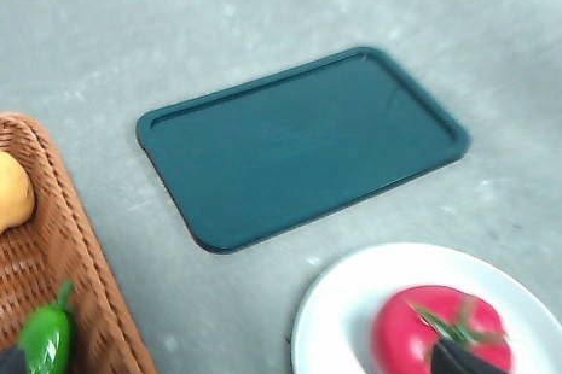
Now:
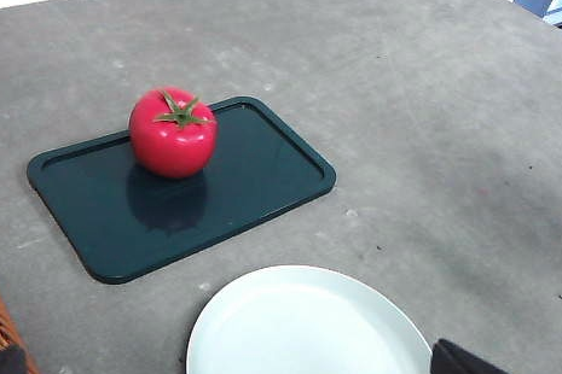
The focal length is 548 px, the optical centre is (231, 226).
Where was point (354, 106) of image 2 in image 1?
[494, 56]
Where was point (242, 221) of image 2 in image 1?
[358, 190]
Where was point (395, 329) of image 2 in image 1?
[534, 325]
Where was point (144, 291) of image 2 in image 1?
[251, 263]
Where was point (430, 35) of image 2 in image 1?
out of view
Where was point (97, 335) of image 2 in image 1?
[202, 307]
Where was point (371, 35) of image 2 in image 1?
out of view
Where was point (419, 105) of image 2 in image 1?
out of view
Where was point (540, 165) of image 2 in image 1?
out of view
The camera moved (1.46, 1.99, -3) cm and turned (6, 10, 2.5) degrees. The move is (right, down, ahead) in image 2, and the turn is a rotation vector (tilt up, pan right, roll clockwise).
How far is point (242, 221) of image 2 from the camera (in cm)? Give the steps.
Same point in image 1: (358, 190)
Lens distortion: small
With the camera's turn undone = (358, 190) rotated by (-6, -10, -2.5) degrees = (260, 244)
Disparity in y = 244 - 221 = 23 px
Pixels from centre = 244 - 226 = 18 px
Depth = (focal length * move down - pixels from centre * move ahead) / disparity = (548 * 1.99 - 18 * (-3)) / 23 = (1090.52 - (-54)) / 23 = 1144.52 / 23 = 49.8 cm
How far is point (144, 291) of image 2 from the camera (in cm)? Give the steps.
Same point in image 1: (251, 263)
Lens distortion: small
With the camera's turn undone = (251, 263) rotated by (-6, -10, -2.5) degrees = (157, 323)
Disparity in y = 323 - 291 = 32 px
Pixels from centre = 323 - 226 = 97 px
Depth = (focal length * move down - pixels from centre * move ahead) / disparity = (548 * 1.99 - 97 * (-3)) / 32 = (1090.52 - (-291)) / 32 = 1381.52 / 32 = 43.2 cm
